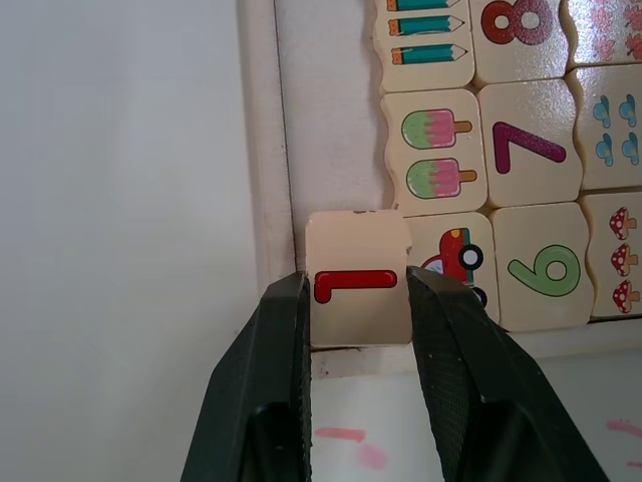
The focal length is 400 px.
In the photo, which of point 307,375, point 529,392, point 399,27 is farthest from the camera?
point 399,27

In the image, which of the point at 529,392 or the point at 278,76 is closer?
the point at 529,392

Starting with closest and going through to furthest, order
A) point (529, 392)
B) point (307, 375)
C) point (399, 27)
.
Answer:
point (529, 392) < point (307, 375) < point (399, 27)

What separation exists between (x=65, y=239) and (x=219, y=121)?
0.056m

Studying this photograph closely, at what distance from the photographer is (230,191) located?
4.50 inches

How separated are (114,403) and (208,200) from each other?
65 mm

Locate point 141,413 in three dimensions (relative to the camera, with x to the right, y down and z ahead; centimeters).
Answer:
(-5.2, 5.0, 11.3)

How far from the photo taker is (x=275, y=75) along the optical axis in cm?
11.3

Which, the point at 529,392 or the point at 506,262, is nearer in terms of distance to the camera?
the point at 529,392

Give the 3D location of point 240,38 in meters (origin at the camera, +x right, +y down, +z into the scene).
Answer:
(-0.024, -0.059, 0.114)

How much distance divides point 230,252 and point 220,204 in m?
0.014

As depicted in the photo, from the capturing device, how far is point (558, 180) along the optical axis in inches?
4.47

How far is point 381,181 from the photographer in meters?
0.113

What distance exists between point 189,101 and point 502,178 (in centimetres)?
9.3

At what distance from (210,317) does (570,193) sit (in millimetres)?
111

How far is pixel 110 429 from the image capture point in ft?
0.370

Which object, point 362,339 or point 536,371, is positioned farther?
point 362,339

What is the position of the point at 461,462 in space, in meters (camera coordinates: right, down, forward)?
(0.024, 0.038, 0.066)

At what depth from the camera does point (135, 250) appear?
0.372 feet

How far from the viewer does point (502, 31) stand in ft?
0.371

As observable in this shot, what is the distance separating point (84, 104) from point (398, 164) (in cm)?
9.2

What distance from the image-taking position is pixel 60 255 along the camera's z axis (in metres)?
0.112

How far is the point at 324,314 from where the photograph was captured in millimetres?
96
